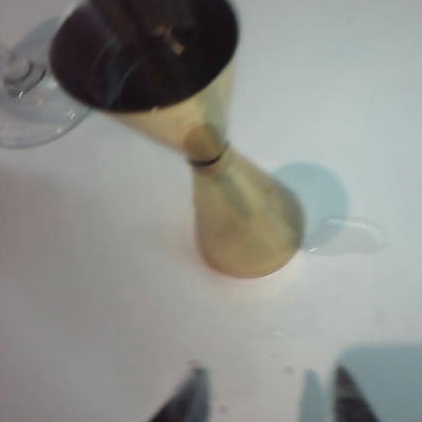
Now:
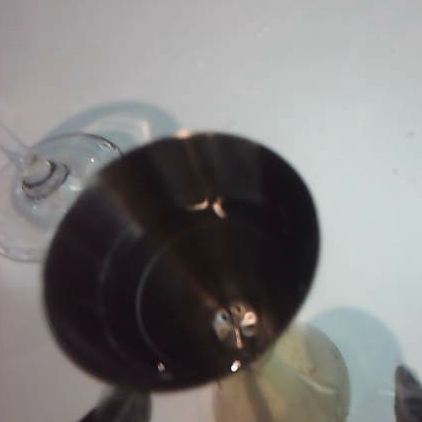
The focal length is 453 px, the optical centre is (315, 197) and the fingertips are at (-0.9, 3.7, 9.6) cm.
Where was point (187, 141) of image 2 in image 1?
out of view
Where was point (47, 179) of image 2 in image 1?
[26, 76]
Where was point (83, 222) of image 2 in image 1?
[77, 31]
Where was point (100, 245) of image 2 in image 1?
[89, 54]
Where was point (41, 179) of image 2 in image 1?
[21, 76]
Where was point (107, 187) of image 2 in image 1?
[93, 7]
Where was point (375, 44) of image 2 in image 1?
out of view
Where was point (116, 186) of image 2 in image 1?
[100, 7]
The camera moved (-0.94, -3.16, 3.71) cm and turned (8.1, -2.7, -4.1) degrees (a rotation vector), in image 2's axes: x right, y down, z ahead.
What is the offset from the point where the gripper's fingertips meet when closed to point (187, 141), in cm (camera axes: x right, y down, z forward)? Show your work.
Match in image 1: out of view, so can't triangulate
Depth by eye ≈ 8.2 cm
Right of the camera = (x - centre x) * depth / focal length = (187 - 315) * 8.2 / 453 = -2.3 cm
Down from the camera = (y - centre y) * depth / focal length = (141 - 197) * 8.2 / 453 = -1.0 cm
From the fingertips = (right, down, depth) - fingertips = (-2.3, -1.0, 8.2) - (-0.9, 3.7, 9.6) = (-1.4, -4.7, -1.4) cm
Between the fingers? no
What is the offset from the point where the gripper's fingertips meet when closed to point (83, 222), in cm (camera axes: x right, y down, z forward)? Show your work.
Match in image 1: (77, 31)
Lens distortion: small
Corrected for the turn = (77, 31) rotated by (-8.1, 2.7, 4.1) degrees = (122, 89)
Parallax in y = 89 - 222 = -133 px
Pixels from centre = 89 - 197 = -108 px
Depth = (focal length * move down - pixels from centre * move ahead) / parallax = (453 * (-3.16) - (-108) * 3.71) / (-133) = (-1431.48 - (-400.68)) / (-133) = -1030.8 / (-133) = 7.8 cm
Right of the camera = (x - centre x) * depth / focal length = (83 - 315) * 7.8 / 453 = -4.0 cm
Down from the camera = (y - centre y) * depth / focal length = (222 - 197) * 7.8 / 453 = 0.4 cm
From the fingertips = (right, down, depth) - fingertips = (-4.0, 0.4, 7.8) - (-0.9, 3.7, 9.6) = (-3.1, -3.3, -1.8) cm
Between the fingers? no
